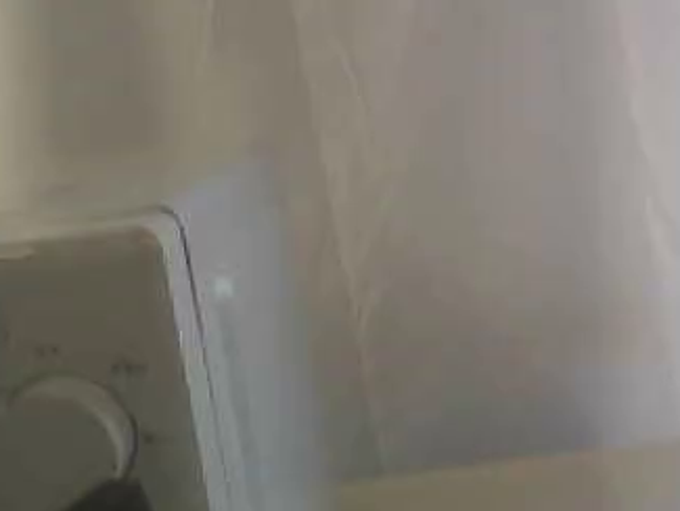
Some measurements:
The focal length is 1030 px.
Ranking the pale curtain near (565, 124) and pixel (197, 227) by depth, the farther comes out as the pale curtain near (565, 124).
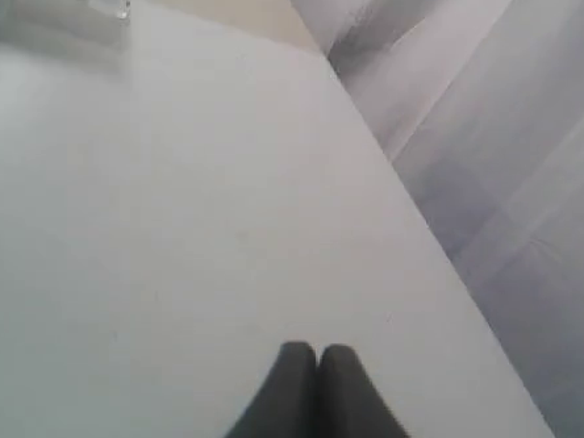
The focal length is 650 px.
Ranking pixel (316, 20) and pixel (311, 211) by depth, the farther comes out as pixel (316, 20).
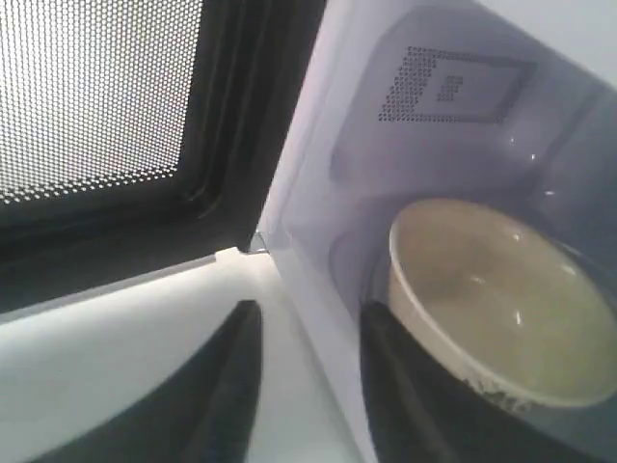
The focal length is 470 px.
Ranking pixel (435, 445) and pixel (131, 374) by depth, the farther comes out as pixel (131, 374).
